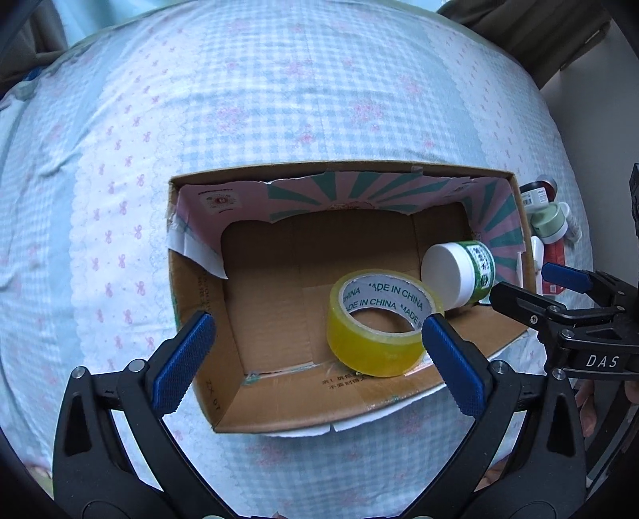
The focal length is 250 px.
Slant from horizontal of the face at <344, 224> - 0 deg
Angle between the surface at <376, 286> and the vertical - 53 deg
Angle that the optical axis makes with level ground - 80 deg
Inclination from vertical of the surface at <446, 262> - 5 deg
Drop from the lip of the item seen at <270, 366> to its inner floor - 90 millimetres
